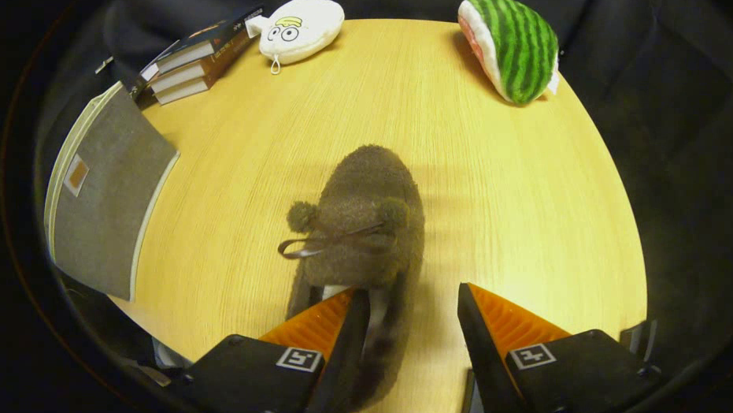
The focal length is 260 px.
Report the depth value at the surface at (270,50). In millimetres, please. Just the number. 350
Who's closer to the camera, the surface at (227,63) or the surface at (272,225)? surface at (272,225)
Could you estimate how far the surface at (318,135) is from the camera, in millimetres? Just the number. 301
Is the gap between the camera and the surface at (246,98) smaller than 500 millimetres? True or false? true
